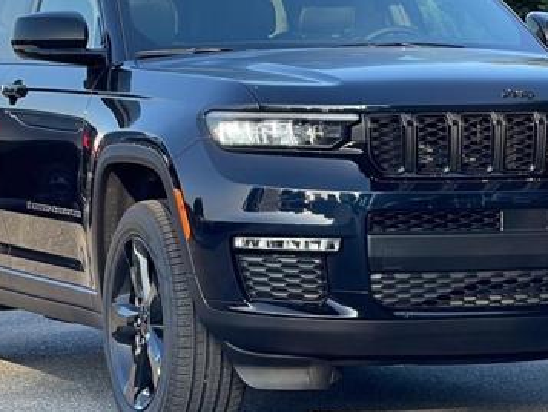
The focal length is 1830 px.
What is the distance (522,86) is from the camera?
5.85 m

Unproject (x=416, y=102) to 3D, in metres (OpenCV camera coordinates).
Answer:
(0.45, -0.32, 5.69)

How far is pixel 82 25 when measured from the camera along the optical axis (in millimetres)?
6752

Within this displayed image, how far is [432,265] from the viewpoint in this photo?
5.62m

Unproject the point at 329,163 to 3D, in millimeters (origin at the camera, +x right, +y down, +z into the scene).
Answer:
(170, -130, 5641)

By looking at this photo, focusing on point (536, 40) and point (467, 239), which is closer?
point (467, 239)

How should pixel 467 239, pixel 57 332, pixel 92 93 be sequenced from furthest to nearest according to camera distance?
1. pixel 57 332
2. pixel 92 93
3. pixel 467 239

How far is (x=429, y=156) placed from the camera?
5.68m

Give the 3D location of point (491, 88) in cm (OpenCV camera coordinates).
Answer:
(69, -37, 580)

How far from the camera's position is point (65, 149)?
6.91 meters

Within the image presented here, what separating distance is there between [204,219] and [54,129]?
1.44 meters

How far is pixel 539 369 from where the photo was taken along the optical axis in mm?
7966

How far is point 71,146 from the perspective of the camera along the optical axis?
6851 mm

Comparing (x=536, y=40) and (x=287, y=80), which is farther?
(x=536, y=40)

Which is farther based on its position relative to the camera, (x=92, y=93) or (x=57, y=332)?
(x=57, y=332)

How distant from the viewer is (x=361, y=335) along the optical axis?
5.63 m

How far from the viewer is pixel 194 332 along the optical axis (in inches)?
234

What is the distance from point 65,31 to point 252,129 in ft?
4.21

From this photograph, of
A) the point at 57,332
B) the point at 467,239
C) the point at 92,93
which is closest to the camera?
the point at 467,239

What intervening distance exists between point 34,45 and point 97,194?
0.66 meters

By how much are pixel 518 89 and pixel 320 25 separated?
4.65ft

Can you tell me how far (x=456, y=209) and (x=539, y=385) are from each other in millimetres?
2147

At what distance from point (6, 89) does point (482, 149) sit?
98.9 inches
